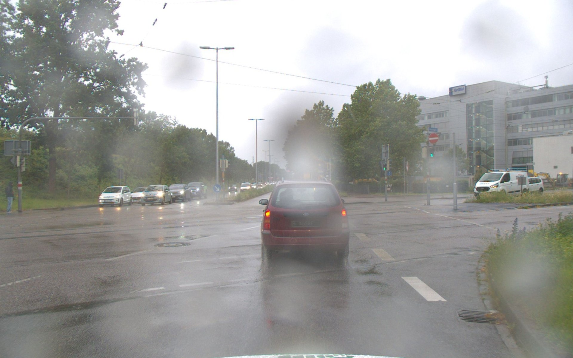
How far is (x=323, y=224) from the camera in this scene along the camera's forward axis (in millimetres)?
8134

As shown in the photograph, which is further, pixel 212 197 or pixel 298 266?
pixel 212 197

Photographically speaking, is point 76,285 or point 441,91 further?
point 441,91

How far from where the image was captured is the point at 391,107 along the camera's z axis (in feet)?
223

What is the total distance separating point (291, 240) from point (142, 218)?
544 inches

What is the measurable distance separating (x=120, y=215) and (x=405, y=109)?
5224cm

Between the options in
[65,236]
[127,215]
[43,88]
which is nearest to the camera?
[65,236]

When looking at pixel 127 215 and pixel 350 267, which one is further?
pixel 127 215

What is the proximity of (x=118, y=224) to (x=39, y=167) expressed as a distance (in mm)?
38639

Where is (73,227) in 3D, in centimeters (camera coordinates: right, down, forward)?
(-752, 169, 1665)

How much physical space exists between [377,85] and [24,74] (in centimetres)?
4731

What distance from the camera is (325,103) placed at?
73532 mm

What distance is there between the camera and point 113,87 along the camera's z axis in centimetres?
4606

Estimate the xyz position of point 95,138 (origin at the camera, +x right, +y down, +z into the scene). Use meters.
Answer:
(-17.06, -3.15, 41.95)

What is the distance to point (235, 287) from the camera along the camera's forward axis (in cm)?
783

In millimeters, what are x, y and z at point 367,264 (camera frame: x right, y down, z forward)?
(1318, 1442, 8273)

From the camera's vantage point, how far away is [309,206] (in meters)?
8.20

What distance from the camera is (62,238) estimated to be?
524 inches

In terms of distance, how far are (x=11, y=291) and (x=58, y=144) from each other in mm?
41336

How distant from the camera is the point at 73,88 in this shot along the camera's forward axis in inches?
1646

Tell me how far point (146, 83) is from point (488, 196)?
112ft

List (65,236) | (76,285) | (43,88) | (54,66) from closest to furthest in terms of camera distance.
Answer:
(76,285), (65,236), (43,88), (54,66)

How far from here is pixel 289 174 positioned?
8268 millimetres
